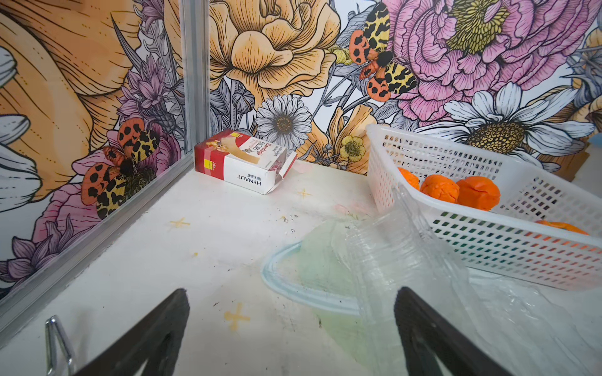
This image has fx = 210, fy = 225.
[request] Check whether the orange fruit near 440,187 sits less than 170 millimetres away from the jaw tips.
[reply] no
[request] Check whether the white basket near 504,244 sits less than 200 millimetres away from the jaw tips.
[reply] no
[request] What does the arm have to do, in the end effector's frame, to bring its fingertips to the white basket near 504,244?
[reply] right 253 millimetres / down 89 millimetres / forward 131 millimetres
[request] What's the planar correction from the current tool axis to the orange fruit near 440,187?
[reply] right 246 millimetres / down 80 millimetres
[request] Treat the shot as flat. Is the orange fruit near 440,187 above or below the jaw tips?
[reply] above
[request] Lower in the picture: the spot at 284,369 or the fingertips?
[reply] the spot at 284,369
